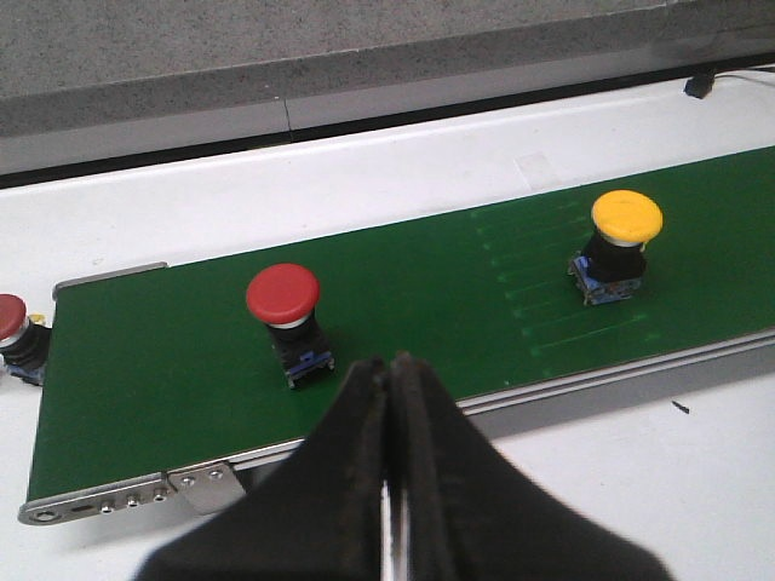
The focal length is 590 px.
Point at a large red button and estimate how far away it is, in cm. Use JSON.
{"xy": [283, 291], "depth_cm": 31.0}
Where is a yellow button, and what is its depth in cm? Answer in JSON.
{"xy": [625, 214], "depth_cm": 33.2}
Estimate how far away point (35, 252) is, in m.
0.526
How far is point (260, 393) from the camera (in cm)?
35.5
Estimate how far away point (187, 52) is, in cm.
53.5
